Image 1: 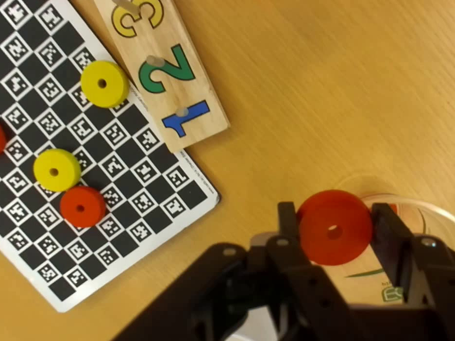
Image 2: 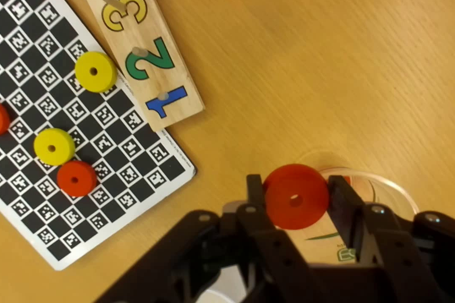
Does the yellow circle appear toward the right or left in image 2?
left
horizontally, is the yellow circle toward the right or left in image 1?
left
